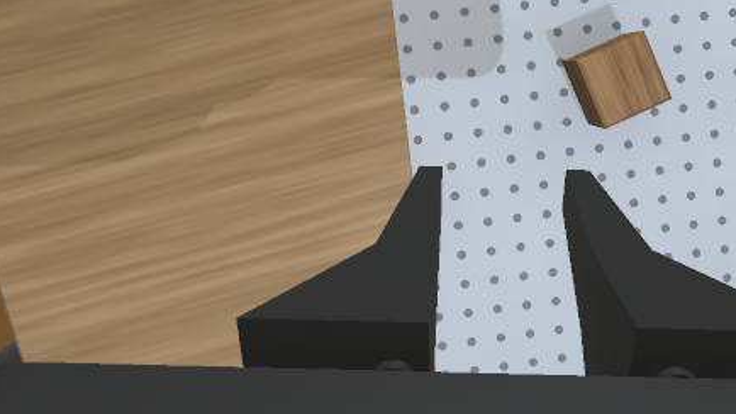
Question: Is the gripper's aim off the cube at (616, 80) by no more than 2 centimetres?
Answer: no

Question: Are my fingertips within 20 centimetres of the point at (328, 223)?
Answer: yes

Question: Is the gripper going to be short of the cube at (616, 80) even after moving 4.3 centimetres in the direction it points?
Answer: yes

